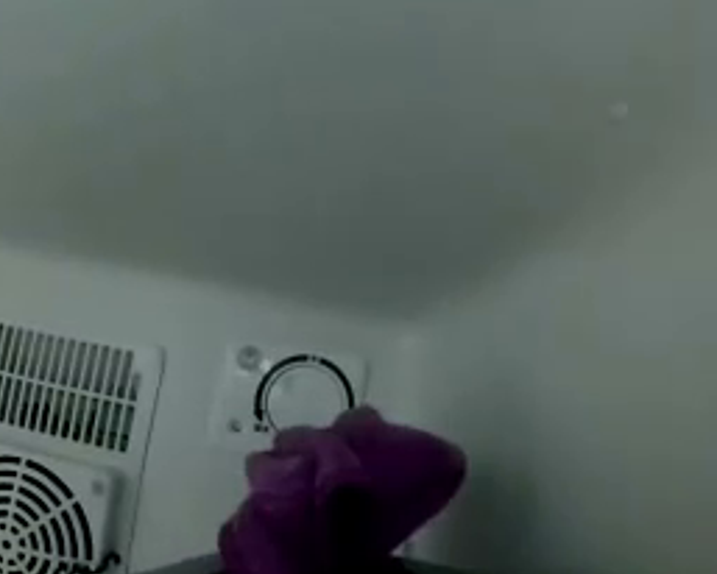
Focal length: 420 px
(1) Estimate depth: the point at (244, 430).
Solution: The camera is 6.6 inches from the point at (244, 430).
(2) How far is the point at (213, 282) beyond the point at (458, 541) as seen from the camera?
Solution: The point at (213, 282) is 1.8 inches farther back.
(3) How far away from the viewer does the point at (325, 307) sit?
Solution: Roughly 7.2 inches.
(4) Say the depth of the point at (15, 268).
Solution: I'd say 6.6 inches.
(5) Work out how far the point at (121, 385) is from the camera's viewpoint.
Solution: Maybe 6.5 inches.
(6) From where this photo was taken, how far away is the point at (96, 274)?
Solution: 6.8 inches, roughly.
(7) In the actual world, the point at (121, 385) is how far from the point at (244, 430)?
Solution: Somewhere around 2.3 inches.
